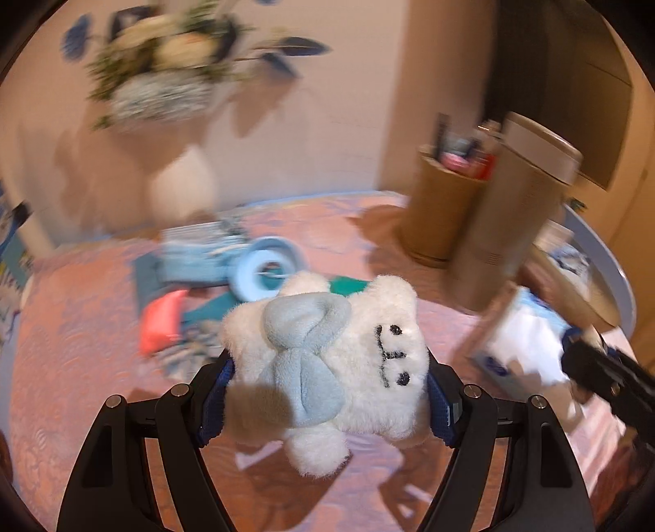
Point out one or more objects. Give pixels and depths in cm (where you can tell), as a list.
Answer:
- white plush bear (348, 360): 8.1 cm
- pink patterned tablecloth (82, 368)
- coral pouch (160, 323): 17.4 cm

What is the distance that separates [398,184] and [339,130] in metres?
0.155

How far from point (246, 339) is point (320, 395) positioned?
35 millimetres

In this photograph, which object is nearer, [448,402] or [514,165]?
[448,402]

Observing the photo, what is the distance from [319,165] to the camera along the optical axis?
361 mm

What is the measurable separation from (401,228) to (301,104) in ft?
0.695

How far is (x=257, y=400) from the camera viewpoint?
76 mm

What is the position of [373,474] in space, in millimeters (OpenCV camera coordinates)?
(36, 146, 138)

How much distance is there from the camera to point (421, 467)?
0.457 feet

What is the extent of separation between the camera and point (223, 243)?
219 millimetres

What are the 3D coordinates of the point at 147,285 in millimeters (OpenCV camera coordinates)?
(-192, 13, 227)

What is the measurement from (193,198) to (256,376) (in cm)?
24.3

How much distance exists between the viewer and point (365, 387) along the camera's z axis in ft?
0.253

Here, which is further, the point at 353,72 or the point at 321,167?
the point at 321,167

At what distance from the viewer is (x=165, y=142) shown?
8.08 inches

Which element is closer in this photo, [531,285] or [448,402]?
[448,402]

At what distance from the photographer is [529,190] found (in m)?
0.134

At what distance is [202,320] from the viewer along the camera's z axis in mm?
201
